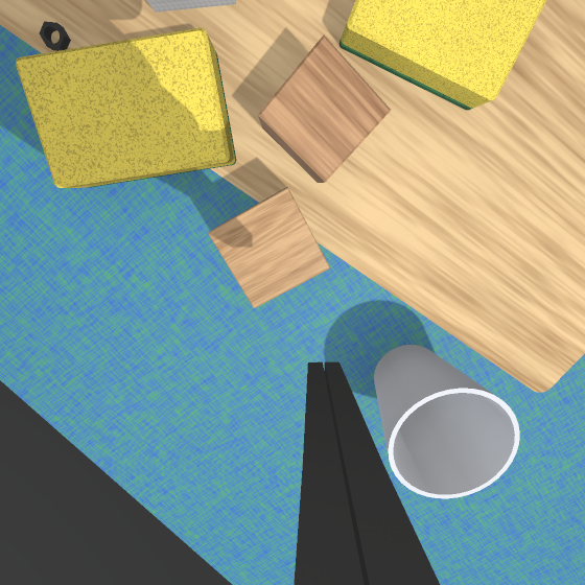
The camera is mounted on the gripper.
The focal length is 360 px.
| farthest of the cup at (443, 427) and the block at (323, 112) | the cup |
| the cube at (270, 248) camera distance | 20.6 centimeters |
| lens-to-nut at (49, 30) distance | 21.4 centimeters |
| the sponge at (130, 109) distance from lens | 19.9 centimeters |
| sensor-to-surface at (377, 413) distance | 30.0 centimeters |
